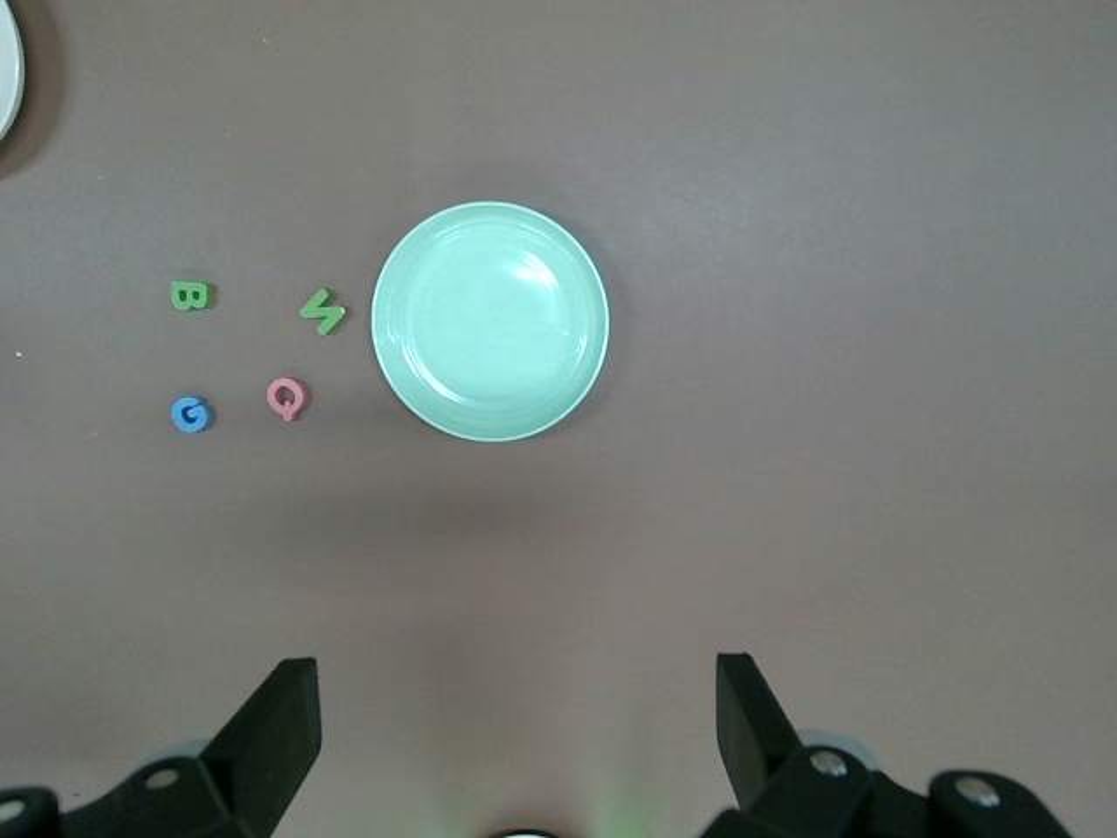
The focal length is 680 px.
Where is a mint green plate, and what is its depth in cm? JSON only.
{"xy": [493, 322], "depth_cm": 58.3}
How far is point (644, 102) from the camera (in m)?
0.55
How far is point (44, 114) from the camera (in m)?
0.57
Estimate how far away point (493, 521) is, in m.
0.62
